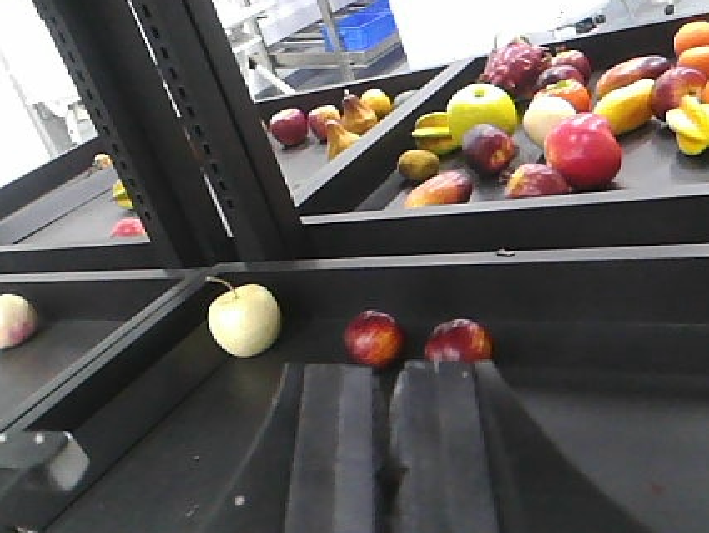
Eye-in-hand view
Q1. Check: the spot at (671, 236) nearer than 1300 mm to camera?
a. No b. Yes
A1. b

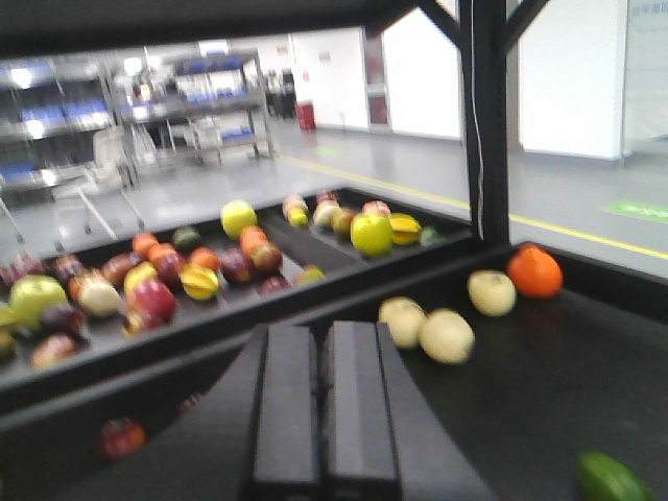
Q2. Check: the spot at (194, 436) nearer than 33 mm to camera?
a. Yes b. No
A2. b

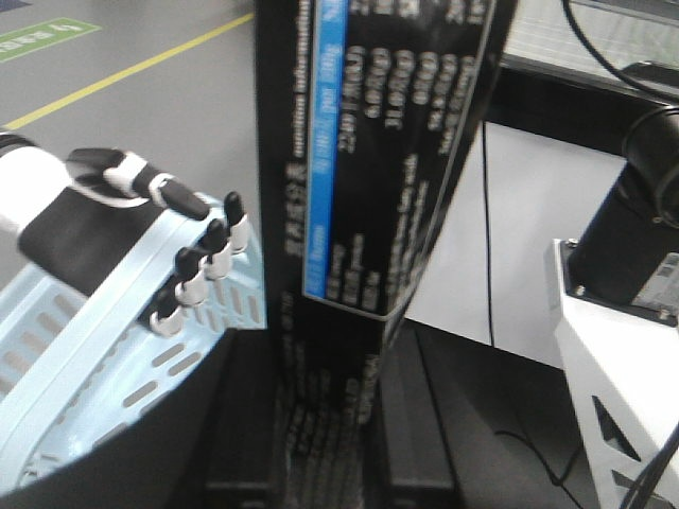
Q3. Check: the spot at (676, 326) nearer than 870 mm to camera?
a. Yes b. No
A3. a

